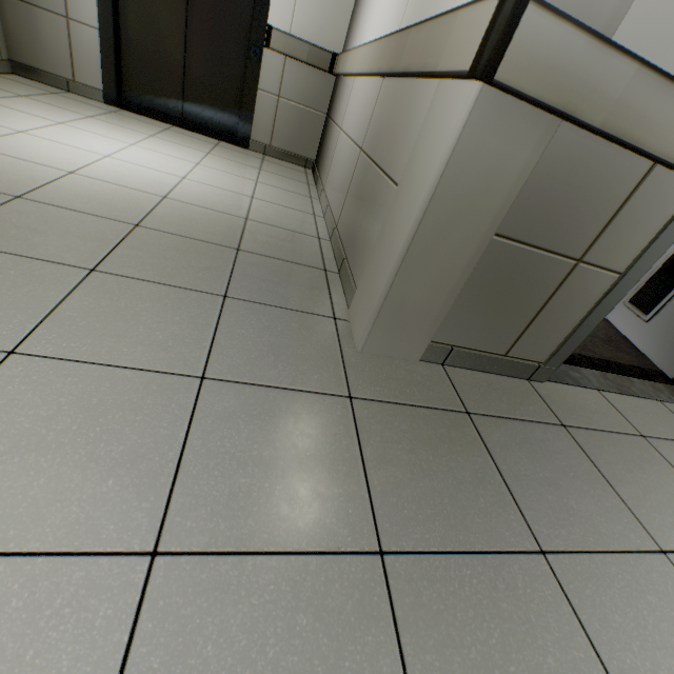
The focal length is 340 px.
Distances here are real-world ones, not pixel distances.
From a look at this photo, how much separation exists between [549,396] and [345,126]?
2397 millimetres

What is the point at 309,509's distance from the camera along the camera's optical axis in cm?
84

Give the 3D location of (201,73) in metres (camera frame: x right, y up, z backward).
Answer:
(-1.45, 2.83, -3.61)

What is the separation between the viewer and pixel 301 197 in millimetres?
3074

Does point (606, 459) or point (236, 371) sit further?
point (606, 459)

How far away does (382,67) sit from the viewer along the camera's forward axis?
1732mm

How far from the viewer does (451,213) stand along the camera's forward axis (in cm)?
112

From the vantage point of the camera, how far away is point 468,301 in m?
1.38

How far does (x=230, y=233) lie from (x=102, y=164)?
1.07 meters

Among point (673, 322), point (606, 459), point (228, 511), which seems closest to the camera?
point (228, 511)

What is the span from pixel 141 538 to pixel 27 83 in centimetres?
462

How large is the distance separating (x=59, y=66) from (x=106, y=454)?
452 centimetres

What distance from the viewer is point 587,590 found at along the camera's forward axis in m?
0.90

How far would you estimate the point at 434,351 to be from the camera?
1.51 meters

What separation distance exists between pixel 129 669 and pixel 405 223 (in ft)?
4.19

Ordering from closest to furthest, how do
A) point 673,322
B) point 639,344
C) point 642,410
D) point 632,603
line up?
point 632,603 < point 642,410 < point 673,322 < point 639,344

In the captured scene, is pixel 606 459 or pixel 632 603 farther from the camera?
pixel 606 459

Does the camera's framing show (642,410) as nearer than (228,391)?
No

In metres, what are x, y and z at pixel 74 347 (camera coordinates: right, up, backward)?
(-0.79, -0.03, -1.01)

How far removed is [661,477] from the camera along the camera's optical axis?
1406 millimetres

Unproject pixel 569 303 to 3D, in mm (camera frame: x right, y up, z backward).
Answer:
(1001, 143, -1452)

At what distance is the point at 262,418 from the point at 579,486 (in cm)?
115

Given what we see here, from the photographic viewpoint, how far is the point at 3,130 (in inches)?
84.9
